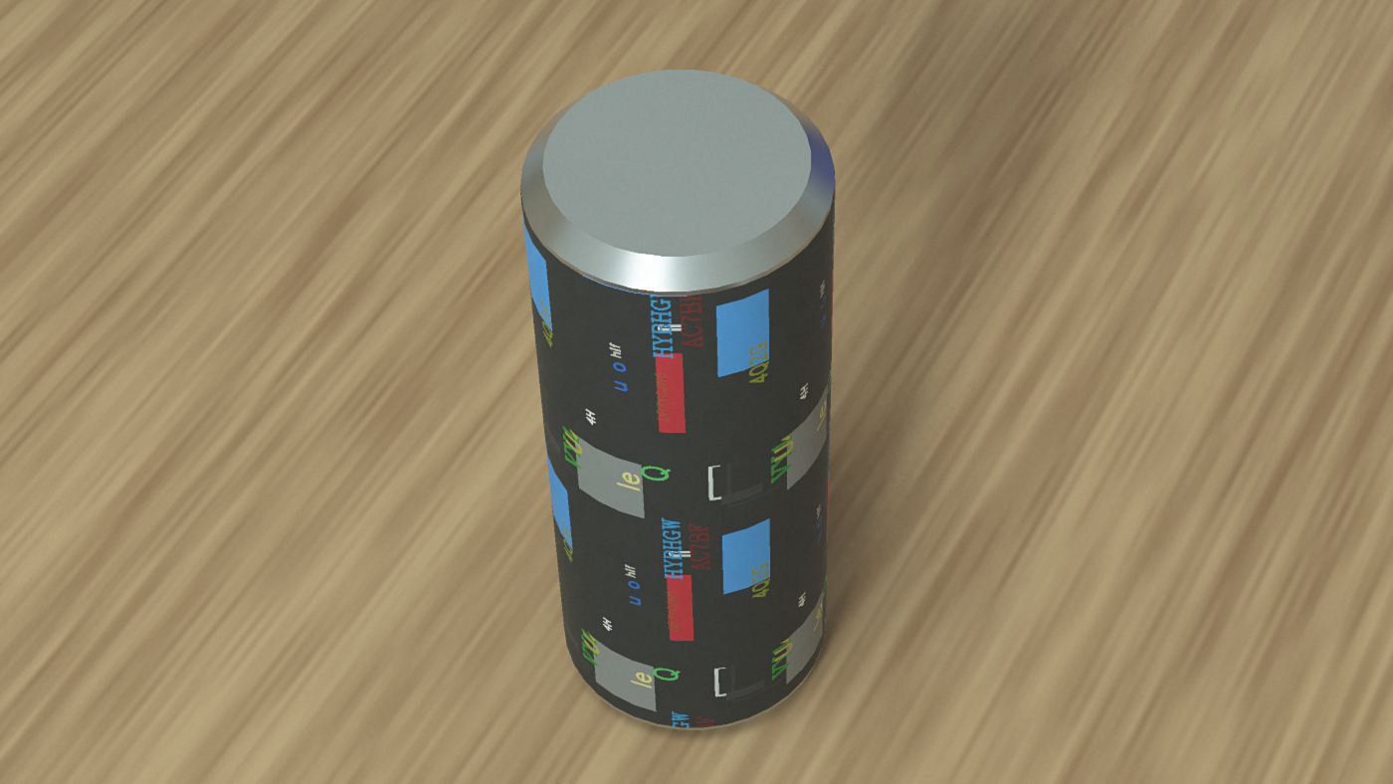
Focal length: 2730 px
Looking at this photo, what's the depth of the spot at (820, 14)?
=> Approximately 68.3 centimetres.
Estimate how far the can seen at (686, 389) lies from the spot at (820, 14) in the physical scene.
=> Approximately 24.3 centimetres.
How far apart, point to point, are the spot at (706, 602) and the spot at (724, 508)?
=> Approximately 2.7 centimetres.
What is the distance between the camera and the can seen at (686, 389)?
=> Approximately 46.1 centimetres.
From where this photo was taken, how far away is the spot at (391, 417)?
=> Approximately 59.9 centimetres.
